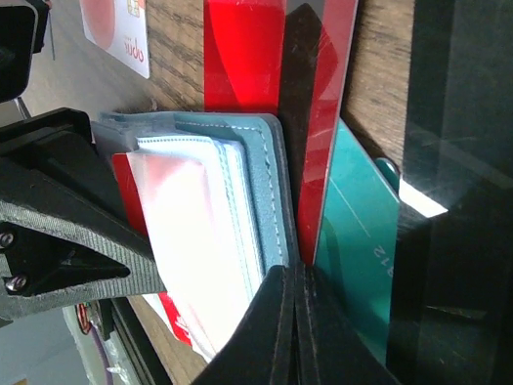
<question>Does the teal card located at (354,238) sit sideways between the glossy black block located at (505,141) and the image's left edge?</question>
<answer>yes</answer>
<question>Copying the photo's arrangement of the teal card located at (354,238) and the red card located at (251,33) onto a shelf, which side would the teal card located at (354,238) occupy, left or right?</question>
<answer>right</answer>
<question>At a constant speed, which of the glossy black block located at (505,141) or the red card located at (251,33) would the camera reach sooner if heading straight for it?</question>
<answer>the glossy black block</answer>
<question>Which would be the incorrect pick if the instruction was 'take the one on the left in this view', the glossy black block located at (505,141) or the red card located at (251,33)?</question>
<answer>the glossy black block</answer>
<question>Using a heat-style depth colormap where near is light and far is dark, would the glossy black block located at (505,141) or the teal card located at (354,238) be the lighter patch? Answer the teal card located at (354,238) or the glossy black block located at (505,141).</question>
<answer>the glossy black block</answer>
